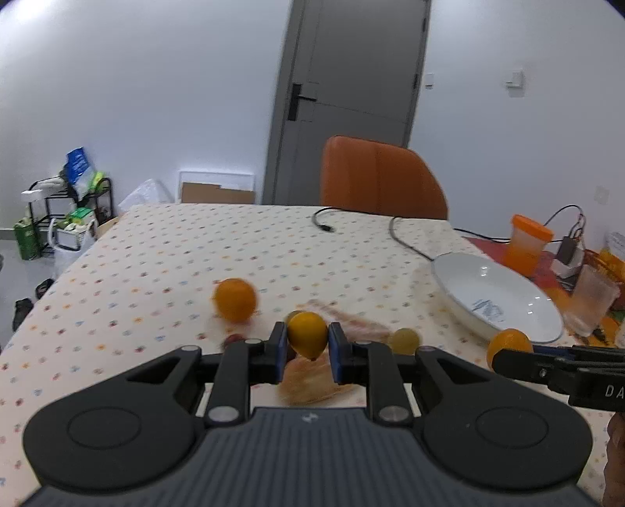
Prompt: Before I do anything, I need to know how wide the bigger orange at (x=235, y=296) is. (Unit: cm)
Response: I'd say 3.9 centimetres.

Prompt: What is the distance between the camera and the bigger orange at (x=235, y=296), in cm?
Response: About 24.7 centimetres.

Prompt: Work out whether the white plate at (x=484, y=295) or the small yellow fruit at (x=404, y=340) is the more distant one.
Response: The white plate, I'd say.

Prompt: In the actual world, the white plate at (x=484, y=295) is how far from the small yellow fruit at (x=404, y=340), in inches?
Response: Just about 8.2 inches.

